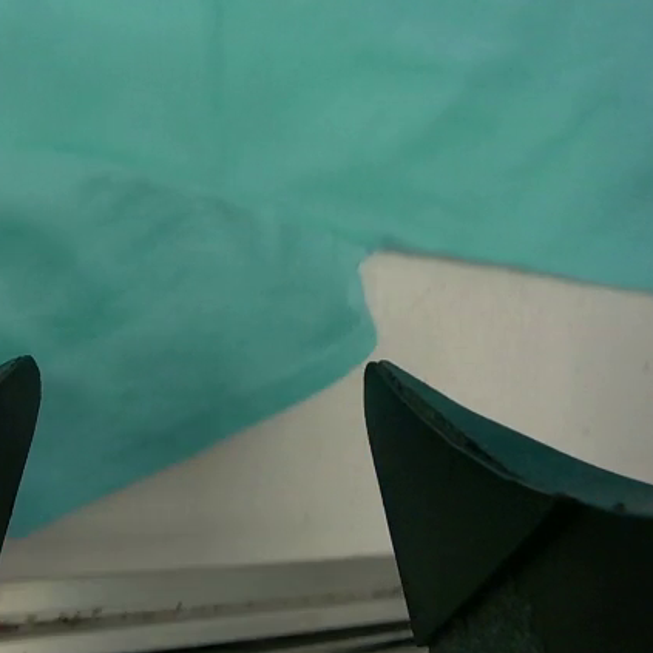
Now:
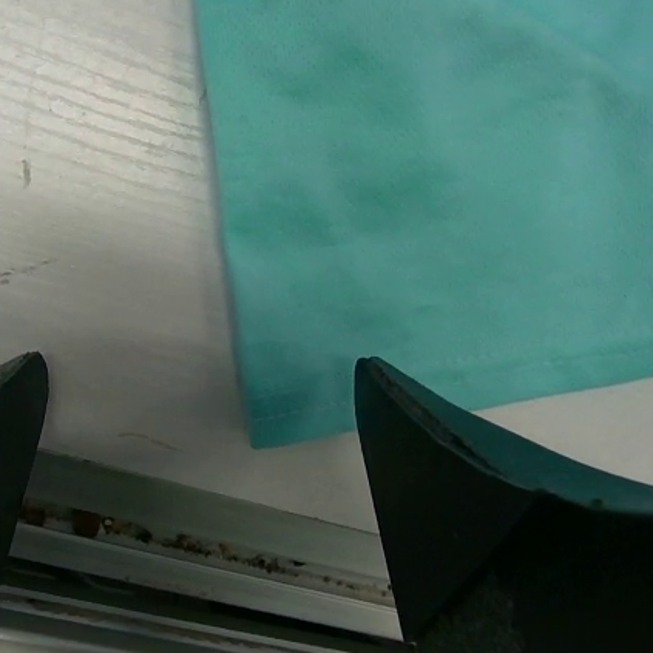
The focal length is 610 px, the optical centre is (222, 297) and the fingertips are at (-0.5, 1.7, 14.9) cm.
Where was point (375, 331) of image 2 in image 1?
[90, 421]
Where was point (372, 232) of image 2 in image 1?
[69, 347]
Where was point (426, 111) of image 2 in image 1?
[84, 252]
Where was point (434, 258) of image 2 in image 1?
[121, 355]
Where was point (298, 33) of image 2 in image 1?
out of view
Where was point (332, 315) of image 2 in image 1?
[55, 417]
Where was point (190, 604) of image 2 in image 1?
out of view
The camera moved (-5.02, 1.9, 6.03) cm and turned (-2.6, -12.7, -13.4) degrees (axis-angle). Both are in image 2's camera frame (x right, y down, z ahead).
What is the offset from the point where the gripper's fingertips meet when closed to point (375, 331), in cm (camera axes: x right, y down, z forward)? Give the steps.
Same point in image 1: (90, 421)
Lens distortion: small
Without the rotation = (90, 421) rotated by (2.6, 12.7, 13.4) degrees = (206, 372)
Shift in x = 206 - 375 = -169 px
Pixels from centre = 206 - 222 = -16 px
Depth = (focal length · move right - pixels from centre · move ahead) / shift = (610 · (-5.02) - (-16) · 6.03) / (-169) = (-3062.2 - (-96.48)) / (-169) = -2965.72 / (-169) = 17.5 cm
Right of the camera = (x - centre x) · depth / focal length = (375 - 222) · 17.5 / 610 = 4.4 cm
Down from the camera = (y - centre y) · depth / focal length = (331 - 297) · 17.5 / 610 = 1.0 cm
Offset = (right, down, depth) - fingertips = (4.4, 1.0, 17.5) - (-0.5, 1.7, 14.9) = (4.9, -0.7, 2.6) cm
If I closed now, would that point be between the fingertips? no
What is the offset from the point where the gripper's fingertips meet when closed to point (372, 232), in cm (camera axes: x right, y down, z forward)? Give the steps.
Same point in image 1: (69, 347)
Lens distortion: small
Without the rotation = (69, 347) rotated by (2.6, 12.7, 13.4) degrees = (202, 298)
Shift in x = 202 - 372 = -170 px
Pixels from centre = 202 - 222 = -20 px
Depth = (focal length · move right - pixels from centre · move ahead) / shift = (610 · (-5.02) - (-20) · 6.03) / (-170) = (-3062.2 - (-120.6)) / (-170) = -2941.6 / (-170) = 17.3 cm
Right of the camera = (x - centre x) · depth / focal length = (372 - 222) · 17.3 / 610 = 4.3 cm
Down from the camera = (y - centre y) · depth / focal length = (232 - 297) · 17.3 / 610 = -1.8 cm
Offset = (right, down, depth) - fingertips = (4.3, -1.8, 17.3) - (-0.5, 1.7, 14.9) = (4.8, -3.5, 2.4) cm
If I closed now, would that point be between the fingertips? no
